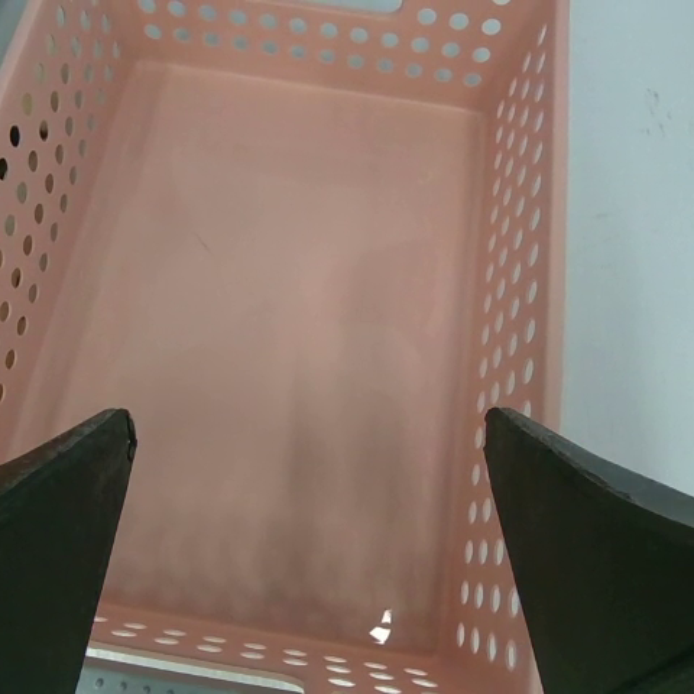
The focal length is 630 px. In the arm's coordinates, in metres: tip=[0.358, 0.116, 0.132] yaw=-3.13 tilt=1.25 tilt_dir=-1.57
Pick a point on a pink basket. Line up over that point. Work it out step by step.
Pink basket: pixel (527, 289)
Spot straight below the gripper: (297, 490)
Error right in the picture ≈ 0.082 m
Error up in the picture ≈ 0.063 m
Picture right, in the arm's axes = (cos(yaw), sin(yaw)) = (cos(-3.13), sin(-3.13)) = (-1.000, -0.012)
Picture up, in the arm's axes = (-sin(yaw), cos(yaw)) = (0.012, -1.000)
Move = error right × picture right + error up × picture up = 0.082 × (-1.000, -0.012) + 0.063 × (0.012, -1.000) = (-0.081, -0.064) m
New position = tip + move = (0.358, 0.116) + (-0.081, -0.064) = (0.277, 0.052) m
Distance to move = √((-0.081)² + (-0.064)²) = 0.103 m
Lined up to begin with (within 0.02 m)? 0.103 ≥ 0.02, so no
